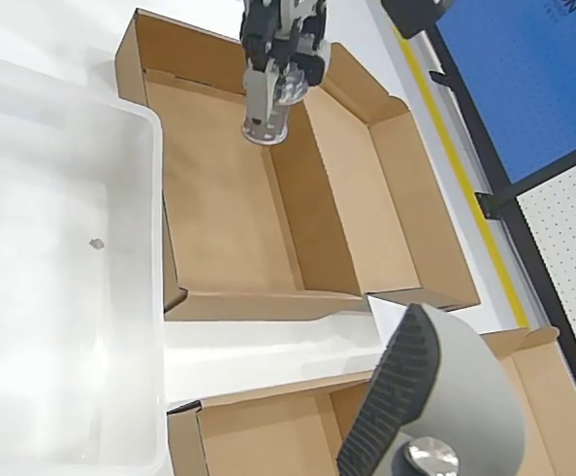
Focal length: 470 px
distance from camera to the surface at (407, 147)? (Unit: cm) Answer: About 74.9 centimeters
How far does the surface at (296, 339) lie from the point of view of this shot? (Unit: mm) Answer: About 520 millimeters
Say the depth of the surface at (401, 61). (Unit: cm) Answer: About 242.7 centimeters
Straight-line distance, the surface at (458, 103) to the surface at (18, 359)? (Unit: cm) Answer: About 261.7 centimeters
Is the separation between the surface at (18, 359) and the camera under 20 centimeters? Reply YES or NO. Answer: NO
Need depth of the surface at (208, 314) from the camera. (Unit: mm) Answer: About 439 millimeters
